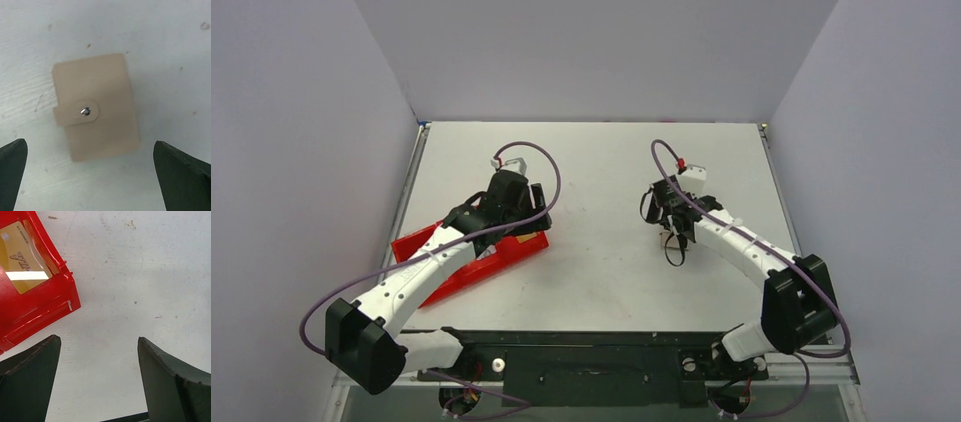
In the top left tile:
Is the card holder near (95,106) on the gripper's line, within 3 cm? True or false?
False.
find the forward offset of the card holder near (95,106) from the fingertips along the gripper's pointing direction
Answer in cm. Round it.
Roughly 8 cm.
